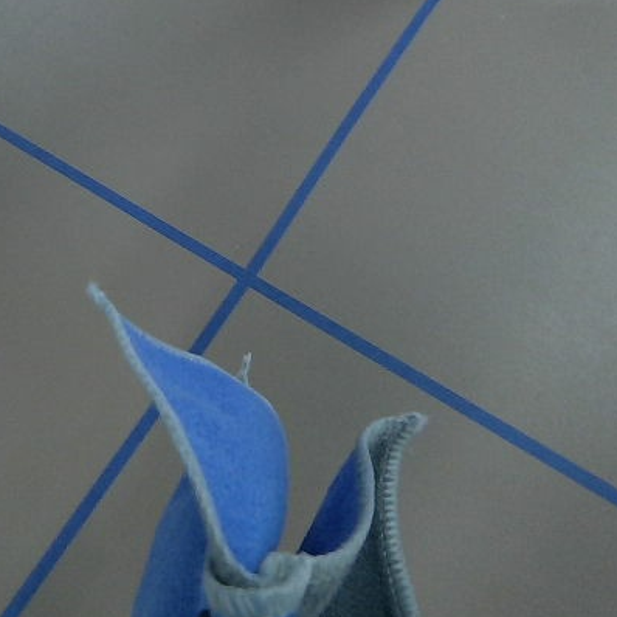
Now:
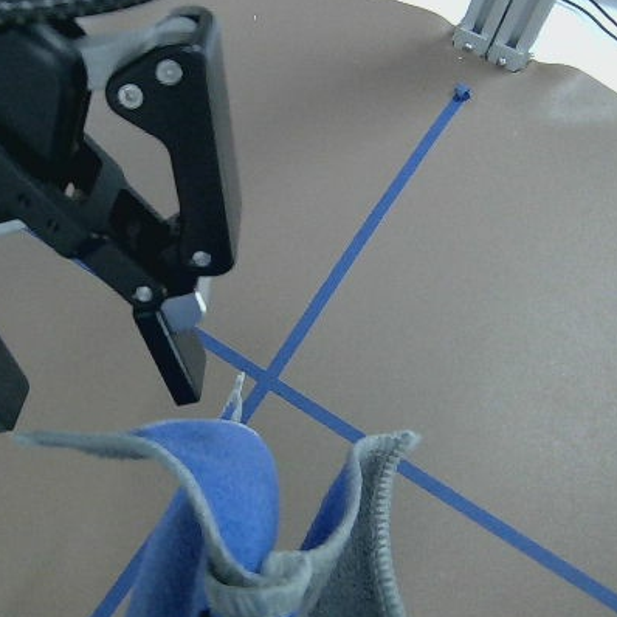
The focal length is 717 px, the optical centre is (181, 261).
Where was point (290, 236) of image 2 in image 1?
[270, 136]
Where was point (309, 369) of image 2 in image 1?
[290, 268]
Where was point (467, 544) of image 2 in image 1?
[435, 422]
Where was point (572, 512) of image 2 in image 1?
[540, 389]
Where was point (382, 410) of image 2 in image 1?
[357, 300]
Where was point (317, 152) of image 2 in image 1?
[297, 49]
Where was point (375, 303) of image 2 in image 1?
[353, 198]
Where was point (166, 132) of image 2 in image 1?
moved
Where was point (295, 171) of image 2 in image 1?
[275, 69]
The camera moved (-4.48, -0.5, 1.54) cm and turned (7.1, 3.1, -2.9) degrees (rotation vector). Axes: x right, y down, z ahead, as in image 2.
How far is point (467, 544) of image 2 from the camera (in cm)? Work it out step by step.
In image 1: (435, 422)
Lens distortion: small
Without the rotation = (435, 422) rotated by (-7.1, -3.1, 2.9) degrees = (390, 527)
Parallax in x = 390 - 467 = -77 px
Pixels from centre = 390 - 181 = 209 px
Depth = (focal length · move right - pixels from centre · move ahead) / parallax = (717 · (-4.48) - 209 · 1.54) / (-77) = (-3212.16 - 321.86) / (-77) = -3534.02 / (-77) = 45.9 cm
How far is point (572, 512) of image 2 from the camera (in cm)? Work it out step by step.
In image 1: (540, 389)
Lens distortion: small
Without the rotation = (540, 389) rotated by (-7.1, -3.1, 2.9) degrees = (494, 496)
Parallax in x = 494 - 572 = -78 px
Pixels from centre = 494 - 181 = 313 px
Depth = (focal length · move right - pixels from centre · move ahead) / parallax = (717 · (-4.48) - 313 · 1.54) / (-78) = (-3212.16 - 482.02) / (-78) = -3694.18 / (-78) = 47.4 cm
